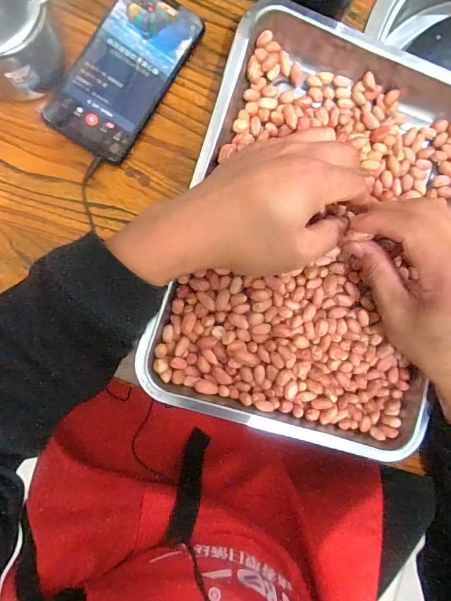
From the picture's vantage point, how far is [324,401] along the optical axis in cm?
34.7

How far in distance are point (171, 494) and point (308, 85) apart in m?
0.474

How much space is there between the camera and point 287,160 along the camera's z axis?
0.838 ft

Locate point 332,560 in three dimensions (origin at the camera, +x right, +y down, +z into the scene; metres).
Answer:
(0.147, 0.357, 0.535)

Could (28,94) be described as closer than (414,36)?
Yes

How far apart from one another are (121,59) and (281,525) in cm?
56.2

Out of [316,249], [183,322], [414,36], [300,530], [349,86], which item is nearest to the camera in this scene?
[316,249]

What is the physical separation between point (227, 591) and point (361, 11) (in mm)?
577

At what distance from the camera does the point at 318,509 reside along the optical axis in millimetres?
556

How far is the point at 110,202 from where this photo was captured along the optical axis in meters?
0.353

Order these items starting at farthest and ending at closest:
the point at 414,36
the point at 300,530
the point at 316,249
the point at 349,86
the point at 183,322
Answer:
the point at 300,530 → the point at 414,36 → the point at 349,86 → the point at 183,322 → the point at 316,249

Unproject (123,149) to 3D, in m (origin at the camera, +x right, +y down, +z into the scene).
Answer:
(-0.086, -0.128, 0.347)

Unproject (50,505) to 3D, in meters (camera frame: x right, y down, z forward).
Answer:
(-0.221, 0.259, 0.509)

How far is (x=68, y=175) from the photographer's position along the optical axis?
13.65 inches

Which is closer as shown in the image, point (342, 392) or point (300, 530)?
point (342, 392)

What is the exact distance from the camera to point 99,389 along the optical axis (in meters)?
0.334

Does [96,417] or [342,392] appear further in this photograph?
[96,417]

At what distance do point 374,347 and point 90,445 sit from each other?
38.4 centimetres

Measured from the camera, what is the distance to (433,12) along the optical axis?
0.469 m

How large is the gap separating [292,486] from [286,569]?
10.0 cm

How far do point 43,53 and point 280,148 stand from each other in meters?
0.214

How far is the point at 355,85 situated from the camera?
1.224 feet

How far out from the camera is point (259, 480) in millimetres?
559
